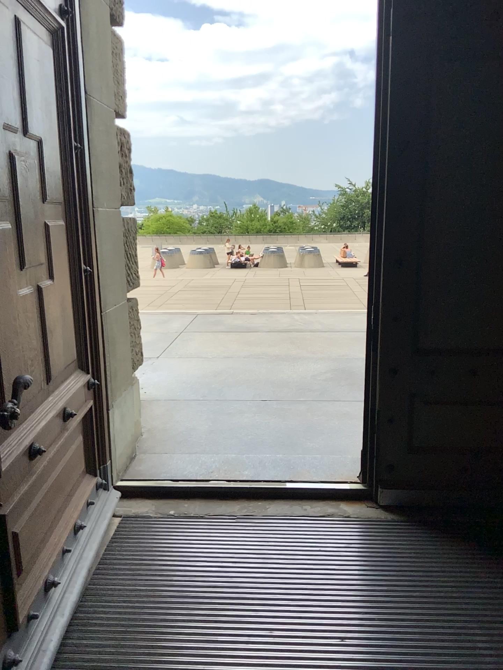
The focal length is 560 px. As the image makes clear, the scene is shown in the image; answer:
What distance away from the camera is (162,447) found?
3.47 m

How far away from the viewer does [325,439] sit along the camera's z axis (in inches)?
140

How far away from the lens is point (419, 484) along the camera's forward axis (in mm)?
2809

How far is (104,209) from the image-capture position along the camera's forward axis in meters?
2.75

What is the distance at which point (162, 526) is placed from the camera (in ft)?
8.70

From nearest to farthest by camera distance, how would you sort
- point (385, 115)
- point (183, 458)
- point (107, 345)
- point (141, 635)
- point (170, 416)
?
point (141, 635), point (385, 115), point (107, 345), point (183, 458), point (170, 416)

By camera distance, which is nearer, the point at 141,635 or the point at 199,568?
the point at 141,635

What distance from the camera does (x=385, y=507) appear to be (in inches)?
110

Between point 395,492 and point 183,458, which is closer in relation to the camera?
point 395,492

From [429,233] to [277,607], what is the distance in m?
1.73

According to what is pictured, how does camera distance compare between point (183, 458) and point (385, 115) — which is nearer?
point (385, 115)

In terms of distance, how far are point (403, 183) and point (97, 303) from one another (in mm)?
1523

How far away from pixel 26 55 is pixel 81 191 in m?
0.63

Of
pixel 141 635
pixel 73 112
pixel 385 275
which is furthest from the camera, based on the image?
pixel 385 275

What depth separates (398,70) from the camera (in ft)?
7.95

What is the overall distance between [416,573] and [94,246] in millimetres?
2006

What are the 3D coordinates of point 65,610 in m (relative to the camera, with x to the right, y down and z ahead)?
(-0.67, 0.99, 1.98)

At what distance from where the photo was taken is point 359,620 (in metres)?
2.04

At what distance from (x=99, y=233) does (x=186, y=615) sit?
1708mm

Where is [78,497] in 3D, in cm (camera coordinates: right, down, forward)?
(-74, 70, 238)

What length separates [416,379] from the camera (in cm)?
272

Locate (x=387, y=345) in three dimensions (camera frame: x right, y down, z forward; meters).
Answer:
(0.66, 0.06, 2.70)

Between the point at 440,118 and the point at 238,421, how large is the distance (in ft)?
7.66
